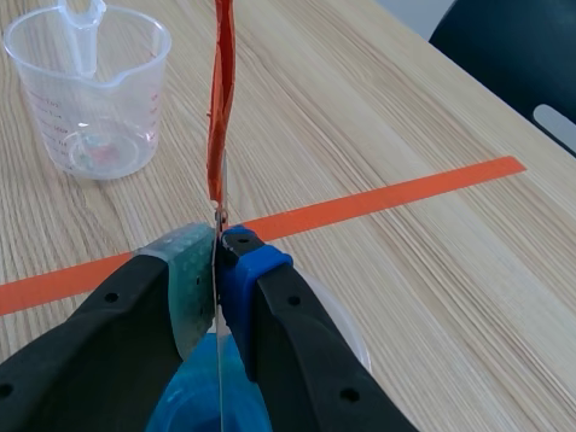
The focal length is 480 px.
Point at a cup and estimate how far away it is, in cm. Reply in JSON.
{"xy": [92, 85], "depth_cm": 25.5}
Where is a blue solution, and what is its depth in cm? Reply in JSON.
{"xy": [196, 430], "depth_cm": 21.9}
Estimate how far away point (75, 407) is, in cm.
7.1
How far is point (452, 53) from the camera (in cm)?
65.6
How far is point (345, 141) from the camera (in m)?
0.39
